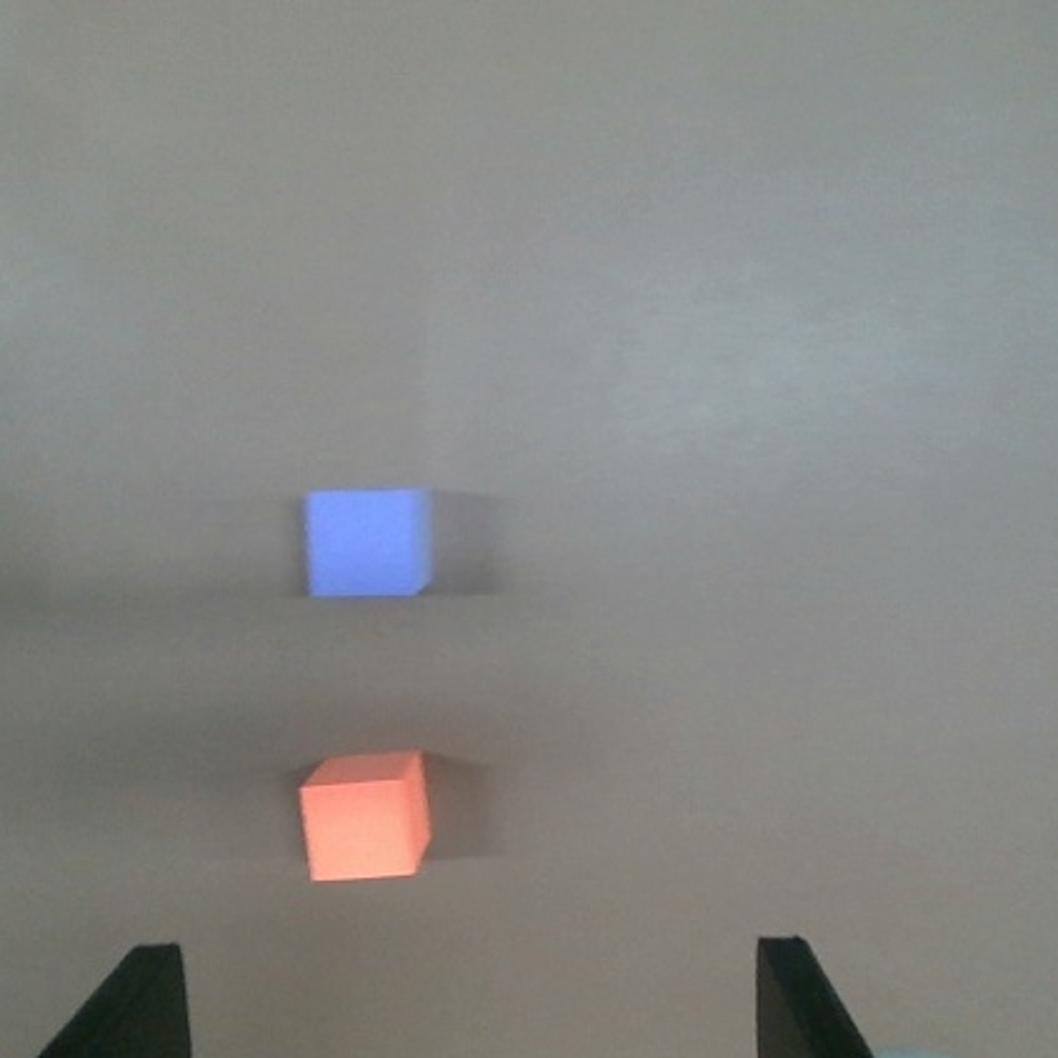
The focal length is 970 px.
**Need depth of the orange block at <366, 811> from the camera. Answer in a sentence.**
The camera's distance to the orange block at <366, 811> comes out to 572 millimeters.

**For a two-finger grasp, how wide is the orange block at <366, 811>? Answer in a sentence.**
The orange block at <366, 811> has a width of 75 millimeters.

